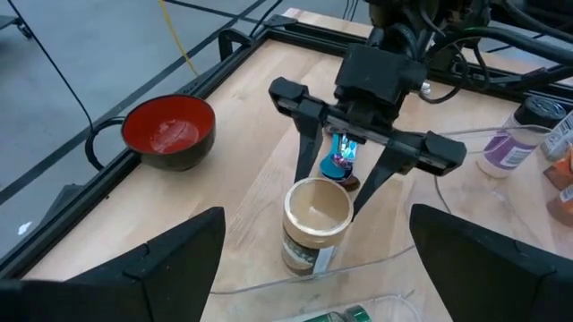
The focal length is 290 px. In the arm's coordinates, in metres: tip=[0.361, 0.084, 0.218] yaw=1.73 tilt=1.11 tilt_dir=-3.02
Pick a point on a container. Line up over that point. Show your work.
Container: at (540, 113)
Where the gripper would land: below the picture
Error right in the picture ≈ 0.287 m
Error up in the picture ≈ 0.211 m
Picture right, in the arm's axes = (cos(yaw), sin(yaw)) = (cos(1.73), sin(1.73)) = (-0.159, 0.987)
Picture up, in the arm's axes = (-sin(yaw), cos(yaw)) = (-0.987, -0.159)
Move = error right × picture right + error up × picture up = 0.287 × (-0.159, 0.987) + 0.211 × (-0.987, -0.159) = (-0.254, 0.250) m
New position = tip + move = (0.361, 0.084) + (-0.254, 0.250) = (0.107, 0.334) m
Length of the move = √((-0.254)² + 0.250²) = 0.356 m
Already lined up (within 0.02 m)? 0.356 ≥ 0.02, so no
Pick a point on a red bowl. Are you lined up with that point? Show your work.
Red bowl: at (167, 129)
Where the gripper would land: below the picture
Error right in the picture ≈ -0.163 m
Error up in the picture ≈ 0.240 m
Picture right, in the arm's axes = (cos(yaw), sin(yaw)) = (cos(1.73), sin(1.73)) = (-0.159, 0.987)
Picture up, in the arm's axes = (-sin(yaw), cos(yaw)) = (-0.987, -0.159)
Move = error right × picture right + error up × picture up = -0.163 × (-0.159, 0.987) + 0.240 × (-0.987, -0.159) = (-0.211, -0.199) m
New position = tip + move = (0.361, 0.084) + (-0.211, -0.199) = (0.150, -0.115) m
Length of the move = √((-0.211)² + (-0.199)²) = 0.290 m
Lined up (within 0.02 m)? 0.290 ≥ 0.02, so no
